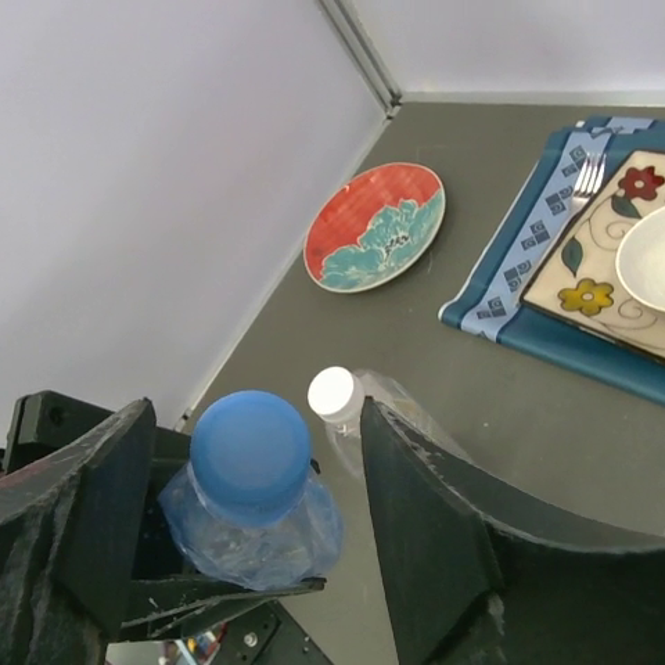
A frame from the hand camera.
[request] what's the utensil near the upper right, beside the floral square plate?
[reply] It's a fork.
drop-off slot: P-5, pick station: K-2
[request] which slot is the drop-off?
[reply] Slot P-5
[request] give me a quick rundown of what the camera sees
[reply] Black gripper fingers are in the foreground, with a blue-capped bottle between them and a clear white-capped bottle just beyond. Behind those, a red and teal plate sits on a grey surface, and a place setting with a fork is on a blue cloth to the right. White panels close off the back and left.
